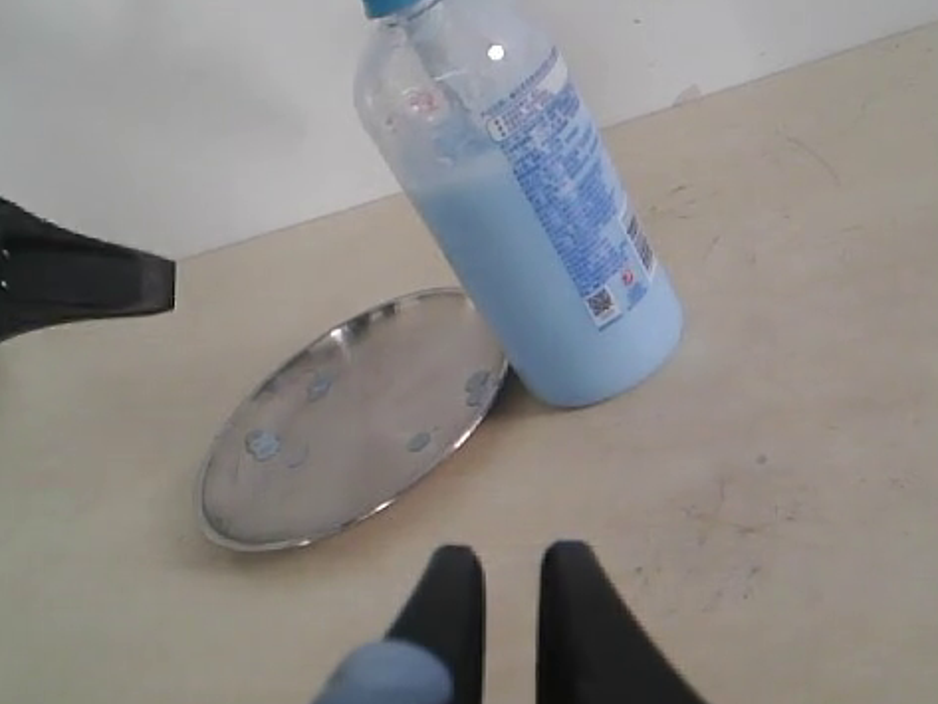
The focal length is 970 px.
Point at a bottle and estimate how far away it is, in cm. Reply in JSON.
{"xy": [476, 119], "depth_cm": 25.6}
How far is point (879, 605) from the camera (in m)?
0.206
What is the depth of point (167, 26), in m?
0.539
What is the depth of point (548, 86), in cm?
26.1
